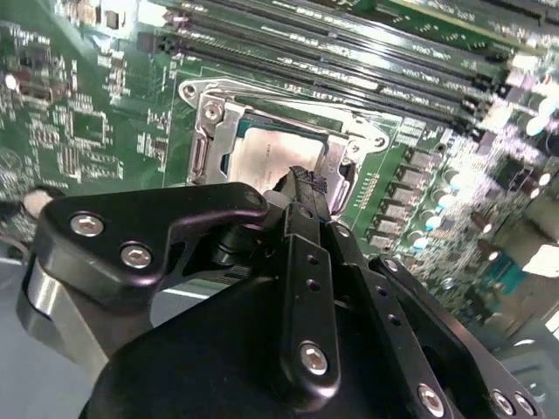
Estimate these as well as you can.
Q: How far from the camera would you say pixel column 321, row 66 is? Give it in mm.
A: 151
Q: Is pixel column 320, row 44 farther from the camera than pixel column 507, row 333, or is it the other way around?
A: pixel column 507, row 333
Q: How far away from the viewer does pixel column 433, row 60 sit? Give it in mm.
A: 150
